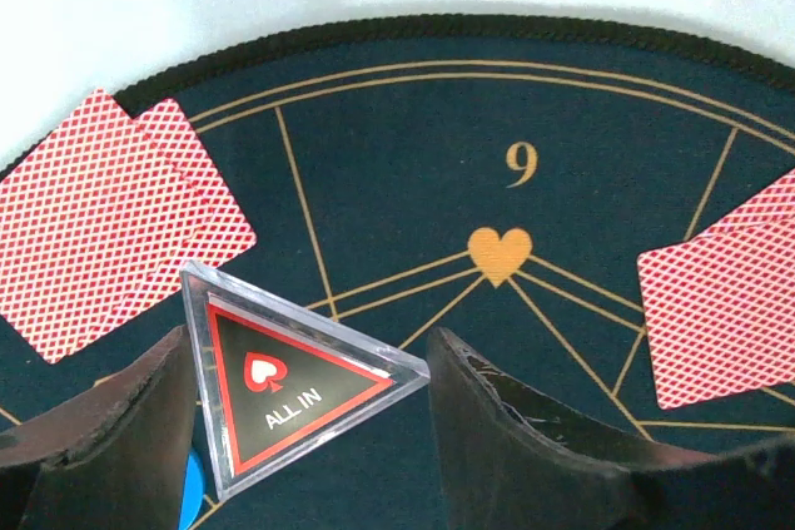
The span of the red-patterned playing card at (x=92, y=214) from edge to edge is 0.09 meters.
From the camera's viewpoint, the closer of the blue chip at (x=192, y=471) and the red-patterned playing card at (x=92, y=214) is the blue chip.
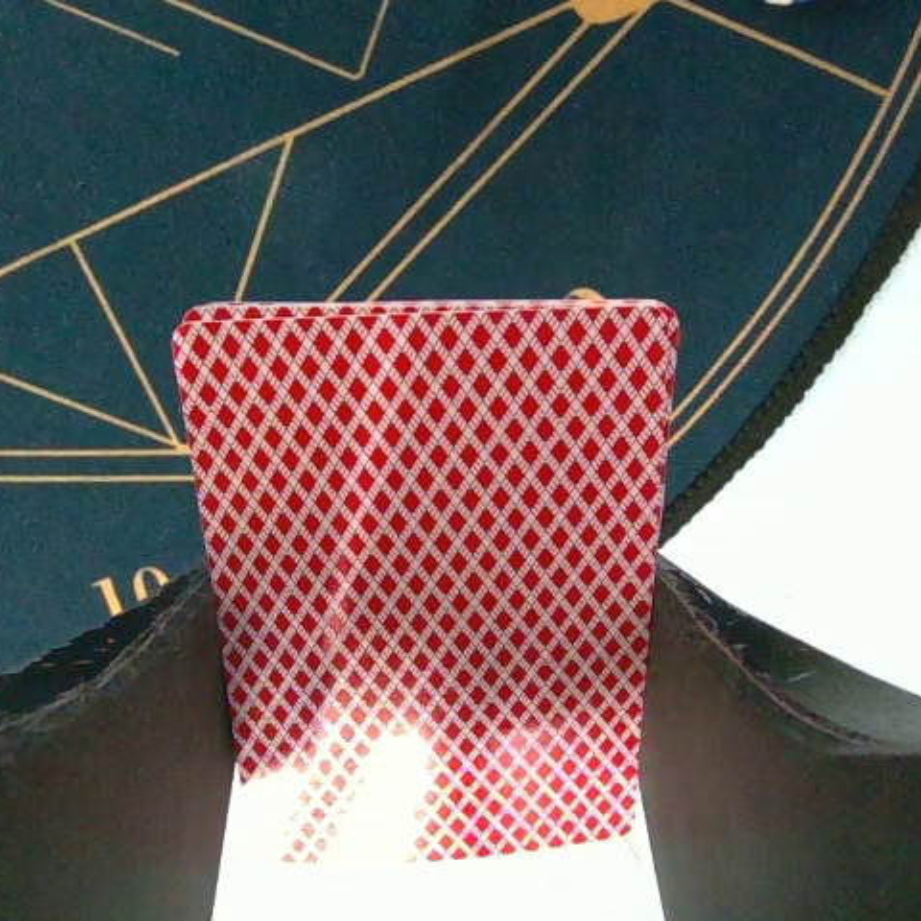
The span of the playing card at (x=428, y=436) from edge to edge is 0.06 meters.
